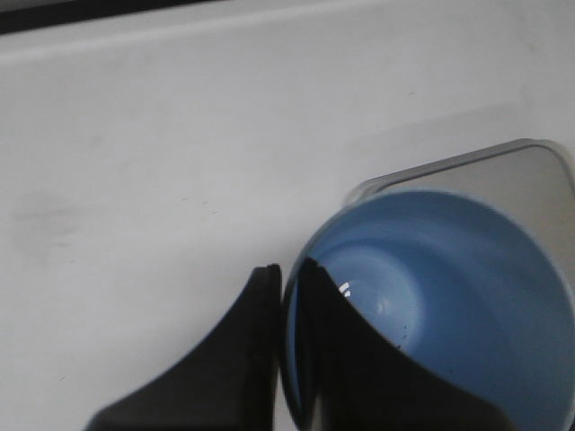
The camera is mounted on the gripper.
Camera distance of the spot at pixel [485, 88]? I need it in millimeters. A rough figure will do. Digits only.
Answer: 326
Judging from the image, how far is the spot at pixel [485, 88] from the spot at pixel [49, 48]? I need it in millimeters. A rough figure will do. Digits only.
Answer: 305
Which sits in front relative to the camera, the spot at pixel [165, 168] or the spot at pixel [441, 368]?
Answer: spot at pixel [441, 368]
